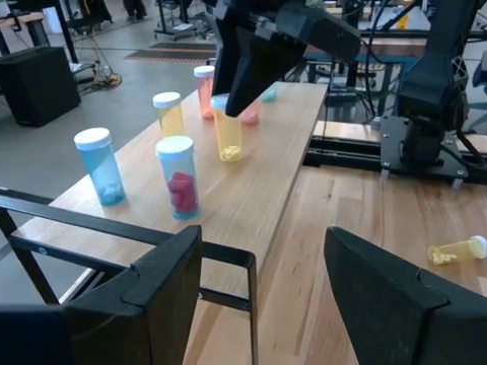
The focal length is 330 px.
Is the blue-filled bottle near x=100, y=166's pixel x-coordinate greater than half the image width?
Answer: No.
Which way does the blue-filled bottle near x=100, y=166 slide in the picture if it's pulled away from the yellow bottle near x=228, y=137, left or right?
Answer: Left.
